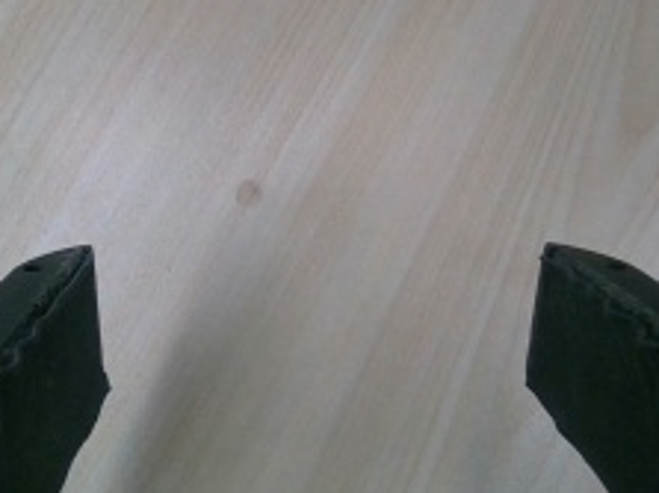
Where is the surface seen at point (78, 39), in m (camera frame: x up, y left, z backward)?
(0.052, 0.063, -0.154)

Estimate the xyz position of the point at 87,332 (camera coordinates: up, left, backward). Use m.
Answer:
(-0.013, 0.037, -0.095)

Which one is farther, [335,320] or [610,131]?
[610,131]

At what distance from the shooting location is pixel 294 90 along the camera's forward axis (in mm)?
162

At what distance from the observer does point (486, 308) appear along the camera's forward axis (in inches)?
6.32

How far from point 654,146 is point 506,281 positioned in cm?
5.5

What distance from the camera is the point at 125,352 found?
0.473 ft

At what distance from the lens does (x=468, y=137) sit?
0.549 ft

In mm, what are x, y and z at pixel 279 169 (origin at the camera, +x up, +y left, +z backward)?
(19, 13, -158)

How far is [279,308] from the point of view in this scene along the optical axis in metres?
0.152

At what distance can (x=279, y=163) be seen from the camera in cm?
15.8

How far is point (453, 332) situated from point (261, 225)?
53 mm

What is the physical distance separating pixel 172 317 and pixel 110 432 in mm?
29

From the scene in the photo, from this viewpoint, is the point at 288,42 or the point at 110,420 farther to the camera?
the point at 288,42

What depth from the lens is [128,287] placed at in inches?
5.78

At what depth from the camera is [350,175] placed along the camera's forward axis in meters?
0.161

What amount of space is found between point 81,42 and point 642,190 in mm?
147

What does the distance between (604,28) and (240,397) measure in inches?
5.34

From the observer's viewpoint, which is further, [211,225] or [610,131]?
[610,131]

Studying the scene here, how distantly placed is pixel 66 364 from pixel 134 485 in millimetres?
66

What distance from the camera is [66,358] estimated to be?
0.282 feet
